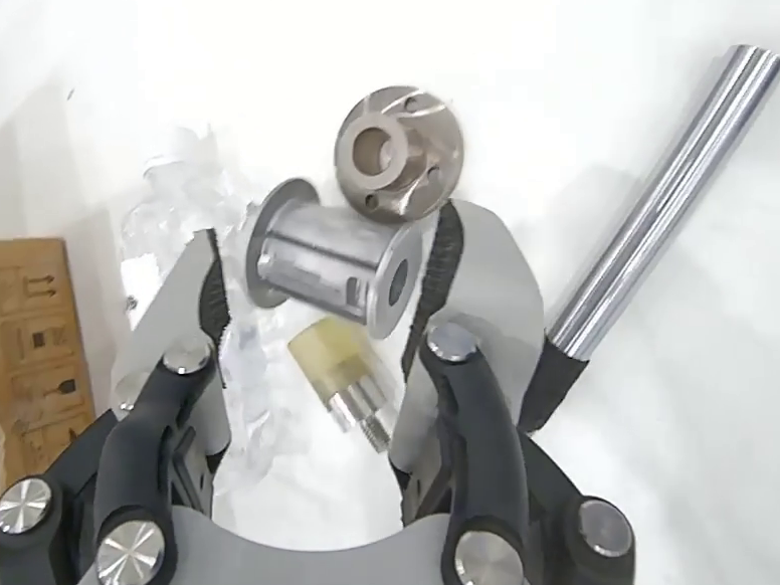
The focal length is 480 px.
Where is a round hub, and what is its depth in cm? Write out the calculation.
Location: (401, 152)
Opposite edges: (381, 90), (417, 220)
Apparent span = √((417 - 381)² + (220 - 90)²) = 135 px
True span ≈ 5.3 cm
Distance = focal length · true span / apparent span = 480 · 5.3 / 135 = 18.8 cm
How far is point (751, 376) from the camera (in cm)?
13.7
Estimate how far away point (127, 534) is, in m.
0.062
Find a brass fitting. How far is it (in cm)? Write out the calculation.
Location: (346, 380)
Opposite edges: (322, 404), (384, 365)
Apparent span = √((384 - 322)² + (404 - 365)²) = 73 px
True span ≈ 3.1 cm
Distance = focal length · true span / apparent span = 480 · 3.1 / 73 = 20.4 cm
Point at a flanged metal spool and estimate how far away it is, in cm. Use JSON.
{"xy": [321, 269], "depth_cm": 17.1}
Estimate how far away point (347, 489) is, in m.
0.231
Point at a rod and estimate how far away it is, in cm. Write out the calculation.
Location: (662, 209)
Opposite edges: (569, 355), (763, 49)
Apparent span = √((763 - 569)² + (355 - 49)²) = 362 px
True span ≈ 10.9 cm
Distance = focal length · true span / apparent span = 480 · 10.9 / 362 = 14.5 cm
